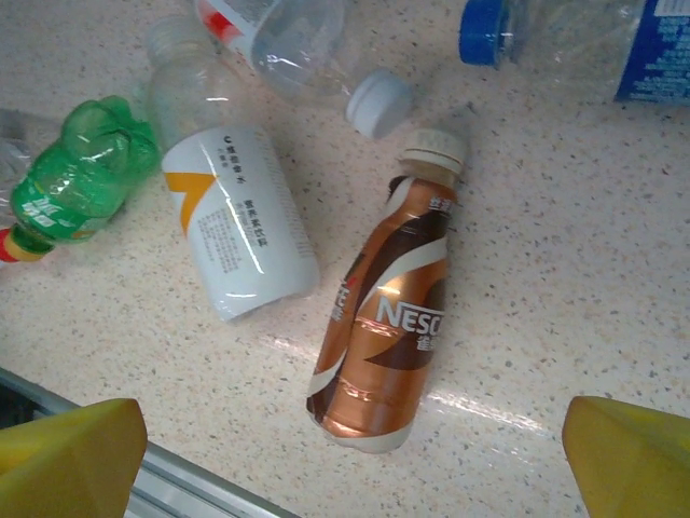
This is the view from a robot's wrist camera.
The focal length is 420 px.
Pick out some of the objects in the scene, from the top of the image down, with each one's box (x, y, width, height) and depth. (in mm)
white labeled plastic bottle: [196, 0, 216, 138]; 211 mm
white labeled plastic bottle: [459, 0, 231, 105]; 205 mm
clear bottle blue cap: [458, 0, 50, 66]; 193 mm
clear bottle white cap: [146, 15, 67, 50]; 261 mm
white labeled plastic bottle: [147, 16, 172, 303]; 220 mm
clear bottle white cap: [346, 69, 66, 70]; 203 mm
crushed green plastic bottle: [8, 96, 152, 159]; 275 mm
brown Nescafe bottle: [306, 128, 162, 325]; 202 mm
clear bottle white cap: [400, 128, 69, 47]; 214 mm

